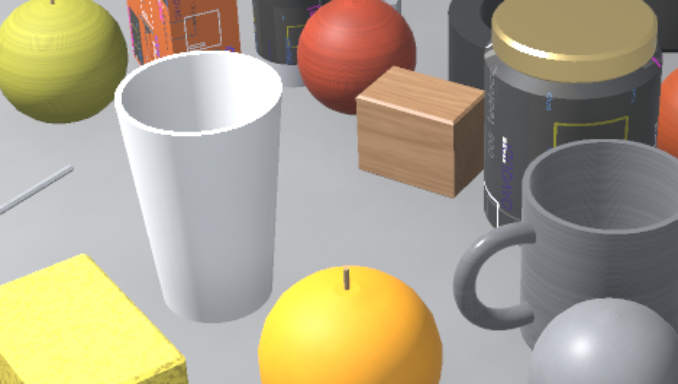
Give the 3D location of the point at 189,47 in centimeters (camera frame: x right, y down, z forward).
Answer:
(-8.3, -8.0, 92.8)

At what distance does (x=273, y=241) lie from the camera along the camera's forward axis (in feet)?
2.615

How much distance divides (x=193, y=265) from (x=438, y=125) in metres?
0.157

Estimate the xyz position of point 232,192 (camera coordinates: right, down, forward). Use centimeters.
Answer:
(-4.7, 0.0, 75.2)

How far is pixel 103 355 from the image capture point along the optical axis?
71.8cm

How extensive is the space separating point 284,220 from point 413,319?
0.185 m

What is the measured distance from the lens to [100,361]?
0.715 meters

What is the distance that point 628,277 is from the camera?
724mm

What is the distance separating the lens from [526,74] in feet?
2.566

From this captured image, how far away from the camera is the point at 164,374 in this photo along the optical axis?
0.712m

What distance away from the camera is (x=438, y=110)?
860 millimetres

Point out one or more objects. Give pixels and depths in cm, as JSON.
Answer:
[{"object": "block", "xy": [420, 131], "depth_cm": 86.4}, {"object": "ball", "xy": [610, 378], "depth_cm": 67.0}]

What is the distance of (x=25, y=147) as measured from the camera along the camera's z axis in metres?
0.937
